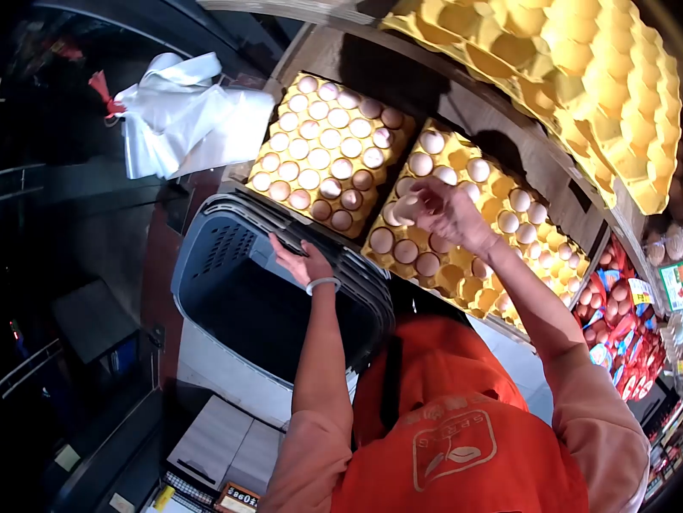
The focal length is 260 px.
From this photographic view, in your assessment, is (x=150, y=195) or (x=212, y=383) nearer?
(x=150, y=195)

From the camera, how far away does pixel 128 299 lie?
1.635m

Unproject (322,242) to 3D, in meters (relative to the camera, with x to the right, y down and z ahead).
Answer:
(-0.045, -0.033, 0.627)

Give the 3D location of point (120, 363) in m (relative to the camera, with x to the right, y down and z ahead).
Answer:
(-2.073, 0.999, 1.641)

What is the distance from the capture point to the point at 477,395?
245mm

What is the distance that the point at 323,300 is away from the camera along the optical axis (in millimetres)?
460

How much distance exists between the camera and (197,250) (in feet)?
1.860

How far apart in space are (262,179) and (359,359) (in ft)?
1.517

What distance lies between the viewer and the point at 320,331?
1.303 ft

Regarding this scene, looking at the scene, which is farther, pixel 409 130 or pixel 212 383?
pixel 212 383

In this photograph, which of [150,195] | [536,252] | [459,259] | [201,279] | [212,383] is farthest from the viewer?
[212,383]

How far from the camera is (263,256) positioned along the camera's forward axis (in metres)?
0.940

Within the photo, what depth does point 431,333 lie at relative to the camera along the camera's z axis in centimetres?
61.1

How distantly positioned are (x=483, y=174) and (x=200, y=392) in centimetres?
258.3

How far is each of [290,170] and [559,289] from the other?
2.505 feet

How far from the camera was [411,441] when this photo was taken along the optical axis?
21.6 cm

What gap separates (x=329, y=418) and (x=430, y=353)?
0.272 meters

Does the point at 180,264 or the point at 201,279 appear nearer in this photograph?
the point at 180,264

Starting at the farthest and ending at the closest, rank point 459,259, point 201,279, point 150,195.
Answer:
point 150,195 → point 201,279 → point 459,259

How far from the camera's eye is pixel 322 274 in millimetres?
502

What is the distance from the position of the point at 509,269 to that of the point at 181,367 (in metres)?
2.303

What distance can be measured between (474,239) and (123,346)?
2.609 meters

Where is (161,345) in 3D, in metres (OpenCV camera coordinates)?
(-1.489, 0.731, 1.694)
